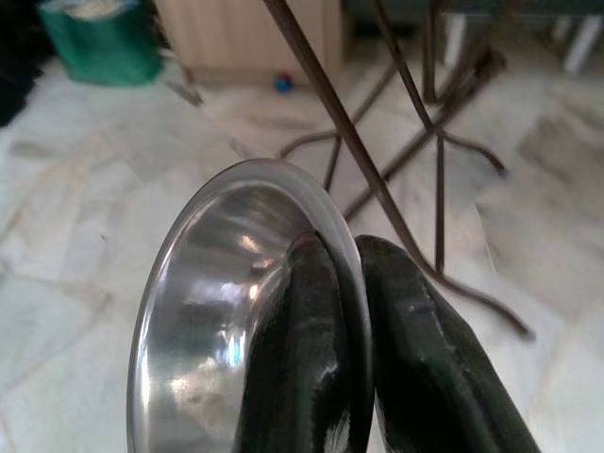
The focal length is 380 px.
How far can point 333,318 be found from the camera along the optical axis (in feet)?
0.204

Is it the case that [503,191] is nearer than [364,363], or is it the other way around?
[364,363]

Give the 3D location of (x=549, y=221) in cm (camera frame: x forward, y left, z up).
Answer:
(91.2, -60.2, 0.7)

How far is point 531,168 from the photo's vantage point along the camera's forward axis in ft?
3.340

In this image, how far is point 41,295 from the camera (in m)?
0.907

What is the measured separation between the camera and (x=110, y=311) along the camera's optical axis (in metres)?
0.871

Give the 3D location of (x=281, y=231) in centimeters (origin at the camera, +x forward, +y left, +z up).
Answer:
(13.5, 0.7, -0.3)

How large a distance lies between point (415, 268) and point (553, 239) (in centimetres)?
99.0

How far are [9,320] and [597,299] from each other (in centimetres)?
131.2

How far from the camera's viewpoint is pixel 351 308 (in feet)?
0.239

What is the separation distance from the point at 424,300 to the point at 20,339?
41.49 inches

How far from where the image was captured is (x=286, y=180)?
11.1 cm

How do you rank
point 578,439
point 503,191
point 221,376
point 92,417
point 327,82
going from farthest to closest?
point 503,191 > point 92,417 > point 578,439 > point 327,82 > point 221,376

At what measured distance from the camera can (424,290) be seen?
68 mm

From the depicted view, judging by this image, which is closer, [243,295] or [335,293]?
[335,293]

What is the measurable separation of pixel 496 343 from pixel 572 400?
145 millimetres

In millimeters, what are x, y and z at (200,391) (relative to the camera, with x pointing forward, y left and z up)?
(152, 40, -67)

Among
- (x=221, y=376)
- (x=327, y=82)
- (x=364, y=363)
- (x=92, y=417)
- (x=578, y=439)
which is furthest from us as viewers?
(x=92, y=417)

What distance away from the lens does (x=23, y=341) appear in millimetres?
850

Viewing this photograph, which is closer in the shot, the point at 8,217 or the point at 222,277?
the point at 222,277

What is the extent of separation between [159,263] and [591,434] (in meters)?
0.810

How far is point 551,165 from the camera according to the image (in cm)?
101.6

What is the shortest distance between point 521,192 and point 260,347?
107.8cm
